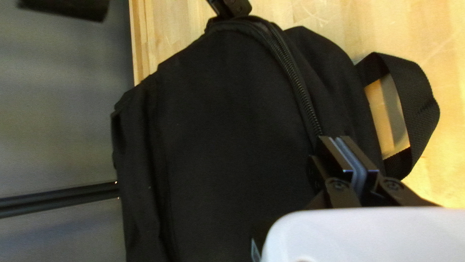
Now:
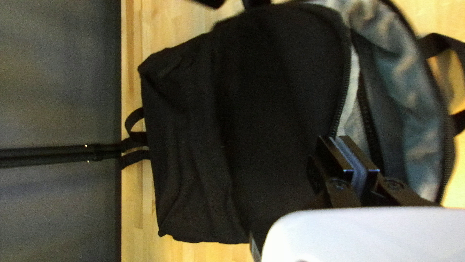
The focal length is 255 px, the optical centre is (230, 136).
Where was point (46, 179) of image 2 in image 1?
[74, 219]
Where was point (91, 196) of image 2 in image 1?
[120, 232]
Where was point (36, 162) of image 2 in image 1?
[63, 203]
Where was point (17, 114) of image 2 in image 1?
[45, 159]
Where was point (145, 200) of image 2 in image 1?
hidden
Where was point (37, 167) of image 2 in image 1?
[65, 208]
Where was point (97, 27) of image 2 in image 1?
[119, 65]
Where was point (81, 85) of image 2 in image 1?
[106, 123]
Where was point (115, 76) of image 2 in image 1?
hidden
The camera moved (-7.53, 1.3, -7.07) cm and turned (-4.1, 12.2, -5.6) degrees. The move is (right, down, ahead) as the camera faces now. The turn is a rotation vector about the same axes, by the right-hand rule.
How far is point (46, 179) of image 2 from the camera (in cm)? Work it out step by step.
In image 1: (74, 219)
Lens distortion: small
Without the rotation = (74, 219) rotated by (4.1, -12.2, 5.6) degrees = (-17, 191)
Parallax in x = -17 - 46 = -63 px
Pixels from centre = -17 - 230 = -247 px
Depth = (focal length * move right - pixels from centre * move ahead) / parallax = (255 * (-7.53) - (-247) * (-7.07)) / (-63) = (-1920.15 - 1746.29) / (-63) = -3666.44 / (-63) = 58.2 cm
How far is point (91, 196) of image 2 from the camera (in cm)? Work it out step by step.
In image 1: (120, 232)
Lens distortion: small
Without the rotation = (120, 232) rotated by (4.1, -12.2, 5.6) degrees = (42, 208)
Parallax in x = 42 - 91 = -49 px
Pixels from centre = 42 - 230 = -188 px
Depth = (focal length * move right - pixels from centre * move ahead) / parallax = (255 * (-7.53) - (-188) * (-7.07)) / (-49) = (-1920.15 - 1329.16) / (-49) = -3249.31 / (-49) = 66.3 cm
